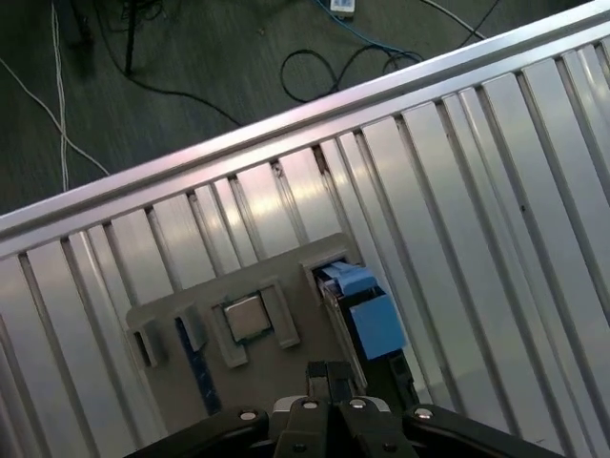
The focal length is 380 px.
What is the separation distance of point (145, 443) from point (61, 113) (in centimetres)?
119.2

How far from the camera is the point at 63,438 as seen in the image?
332 millimetres

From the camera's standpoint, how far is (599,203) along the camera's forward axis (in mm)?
345

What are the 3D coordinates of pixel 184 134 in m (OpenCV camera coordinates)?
(-0.369, -0.310, 1.178)

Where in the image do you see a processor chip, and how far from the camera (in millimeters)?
(245, 318), 318 millimeters

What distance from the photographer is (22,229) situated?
33.8cm

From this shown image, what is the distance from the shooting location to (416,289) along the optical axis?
343mm

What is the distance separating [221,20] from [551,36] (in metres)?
1.09

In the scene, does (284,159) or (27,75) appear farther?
(27,75)

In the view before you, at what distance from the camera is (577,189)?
0.34 meters

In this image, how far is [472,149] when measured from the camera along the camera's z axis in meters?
0.34

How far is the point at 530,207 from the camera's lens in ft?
1.13

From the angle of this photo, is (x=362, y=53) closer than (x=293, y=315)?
No

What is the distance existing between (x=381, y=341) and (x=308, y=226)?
17.4 centimetres

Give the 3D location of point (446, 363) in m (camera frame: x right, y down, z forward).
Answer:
(0.130, 0.117, 0.341)

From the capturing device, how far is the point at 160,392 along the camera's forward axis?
0.33 meters

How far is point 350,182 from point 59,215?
26.4 cm

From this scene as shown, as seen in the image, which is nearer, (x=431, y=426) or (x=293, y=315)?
(x=431, y=426)
